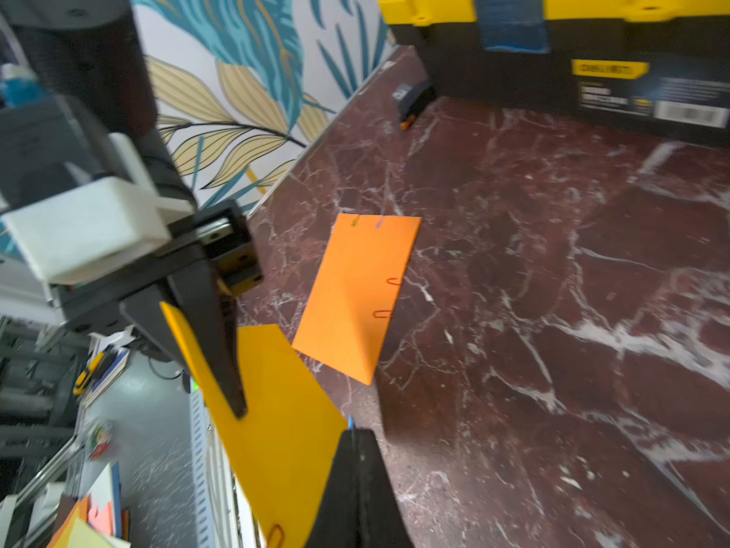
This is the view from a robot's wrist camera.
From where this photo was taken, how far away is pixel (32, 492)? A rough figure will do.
Roughly 73 cm.
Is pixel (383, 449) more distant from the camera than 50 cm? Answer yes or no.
No.
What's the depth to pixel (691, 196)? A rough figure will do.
Roughly 27 cm.
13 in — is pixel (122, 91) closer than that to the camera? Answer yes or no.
Yes.
